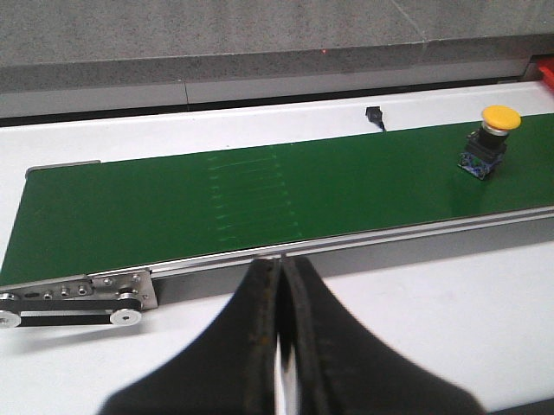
Q1. I'd like the distance from the camera to the point at x=215, y=207. Write numbers in words.
A1. forty-four centimetres

Q2. How far away does the point at x=83, y=206 sit from the point where this was shot? Write numbers in words.
A2. forty-three centimetres

Q3. Given 21 centimetres, is the point at x=478, y=244 nearer the camera than that? Write 1 for yes and 0 for no.
A3. 0

Q4. depth of the point at x=72, y=282
Write numbers in words.
A4. thirty-seven centimetres

Q5. How far away does the point at x=31, y=328 sit from the point where this was shot? Write numbers in words.
A5. forty-one centimetres

Q6. Who's closer to the camera, the point at x=526, y=22 or the point at x=492, y=253?
A6. the point at x=492, y=253

Q7. The point at x=72, y=282 to the point at x=31, y=328, how far? Write numbers in words.
A7. nine centimetres

